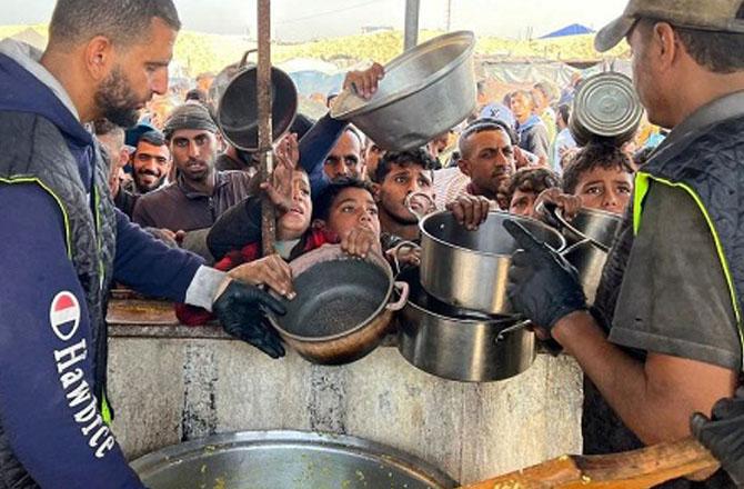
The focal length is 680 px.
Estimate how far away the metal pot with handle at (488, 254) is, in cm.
180.5
